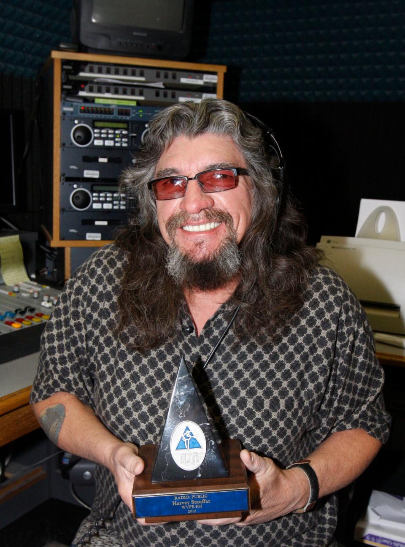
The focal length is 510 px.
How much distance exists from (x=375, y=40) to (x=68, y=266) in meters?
1.65

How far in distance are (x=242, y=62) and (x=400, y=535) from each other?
216 centimetres

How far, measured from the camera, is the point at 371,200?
1.89 meters

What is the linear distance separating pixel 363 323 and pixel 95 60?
1.32 m

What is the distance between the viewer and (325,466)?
1.10 metres

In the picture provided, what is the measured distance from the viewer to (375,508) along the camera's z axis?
1760 mm

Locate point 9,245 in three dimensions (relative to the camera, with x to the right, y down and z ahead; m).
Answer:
(-0.70, -0.10, 1.88)

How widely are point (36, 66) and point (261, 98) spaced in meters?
1.07

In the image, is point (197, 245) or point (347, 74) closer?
point (197, 245)

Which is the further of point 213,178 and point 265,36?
point 265,36

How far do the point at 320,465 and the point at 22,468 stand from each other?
1.50 meters

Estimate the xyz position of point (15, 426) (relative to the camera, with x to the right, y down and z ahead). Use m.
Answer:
(-0.46, 0.37, 1.26)

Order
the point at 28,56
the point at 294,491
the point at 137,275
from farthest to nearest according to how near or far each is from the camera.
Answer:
the point at 28,56, the point at 137,275, the point at 294,491

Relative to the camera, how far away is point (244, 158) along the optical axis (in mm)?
1178

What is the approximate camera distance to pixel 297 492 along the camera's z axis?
1.03 metres

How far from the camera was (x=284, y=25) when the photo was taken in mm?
2439

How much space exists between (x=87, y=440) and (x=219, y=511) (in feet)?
1.21

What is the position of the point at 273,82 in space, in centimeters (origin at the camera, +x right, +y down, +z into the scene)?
(34, -93, 251)

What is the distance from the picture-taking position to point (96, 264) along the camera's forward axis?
1.24 meters

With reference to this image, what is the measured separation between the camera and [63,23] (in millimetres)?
2387

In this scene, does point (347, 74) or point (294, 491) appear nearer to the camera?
point (294, 491)

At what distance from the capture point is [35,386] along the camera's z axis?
120cm

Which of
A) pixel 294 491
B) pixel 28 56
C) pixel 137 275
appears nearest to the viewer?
pixel 294 491
